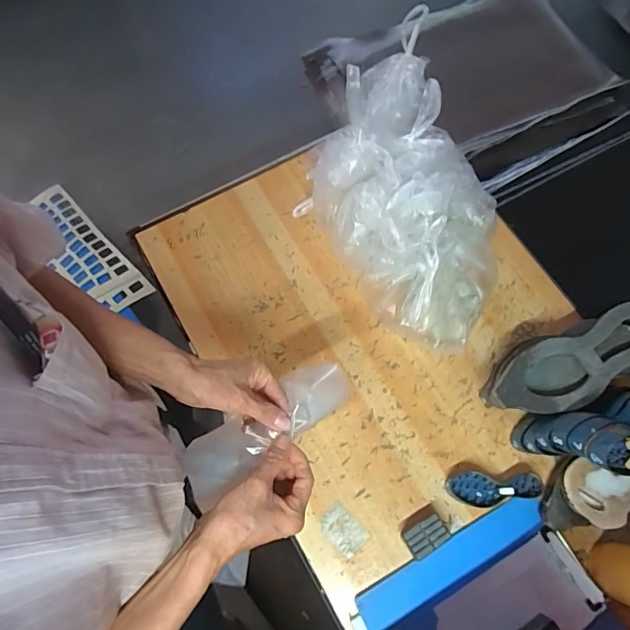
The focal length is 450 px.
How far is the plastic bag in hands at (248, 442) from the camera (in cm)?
52.7
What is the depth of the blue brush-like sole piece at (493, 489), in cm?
68.9
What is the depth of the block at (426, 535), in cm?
66.7
